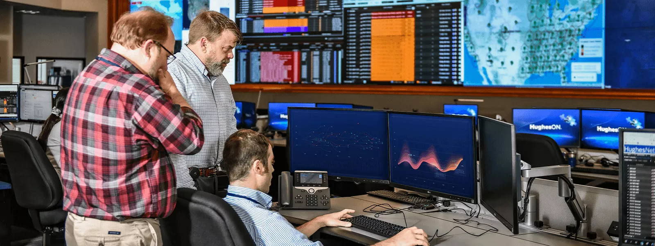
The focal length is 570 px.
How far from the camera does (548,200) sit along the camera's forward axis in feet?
6.88

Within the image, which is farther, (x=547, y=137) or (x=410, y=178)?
(x=547, y=137)

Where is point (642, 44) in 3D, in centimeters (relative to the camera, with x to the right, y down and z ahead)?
(254, -63, 462)

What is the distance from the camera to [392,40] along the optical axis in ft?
18.7

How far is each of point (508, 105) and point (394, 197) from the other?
3.00m

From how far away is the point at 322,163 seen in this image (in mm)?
2564

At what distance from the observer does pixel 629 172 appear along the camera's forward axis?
163 centimetres

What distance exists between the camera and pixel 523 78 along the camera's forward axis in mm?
5133

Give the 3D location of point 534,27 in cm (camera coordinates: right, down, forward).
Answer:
(180, -83, 501)

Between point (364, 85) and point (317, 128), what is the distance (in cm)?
340

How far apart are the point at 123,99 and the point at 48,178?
1.84 meters

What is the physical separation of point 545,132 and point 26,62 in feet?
24.6

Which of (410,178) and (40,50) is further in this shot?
(40,50)

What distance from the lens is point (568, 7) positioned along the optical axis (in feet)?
15.9

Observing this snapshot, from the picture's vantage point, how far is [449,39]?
5.43m

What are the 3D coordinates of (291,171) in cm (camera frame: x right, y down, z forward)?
(-16, 22, 259)

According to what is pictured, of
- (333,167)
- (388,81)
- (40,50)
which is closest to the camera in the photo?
(333,167)

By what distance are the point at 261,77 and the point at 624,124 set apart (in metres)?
3.72

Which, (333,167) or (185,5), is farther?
(185,5)

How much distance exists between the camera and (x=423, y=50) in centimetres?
556

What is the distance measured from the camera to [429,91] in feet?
18.2

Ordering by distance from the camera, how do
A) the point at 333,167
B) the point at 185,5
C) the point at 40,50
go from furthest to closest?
the point at 40,50, the point at 185,5, the point at 333,167

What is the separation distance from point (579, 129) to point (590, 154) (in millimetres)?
222
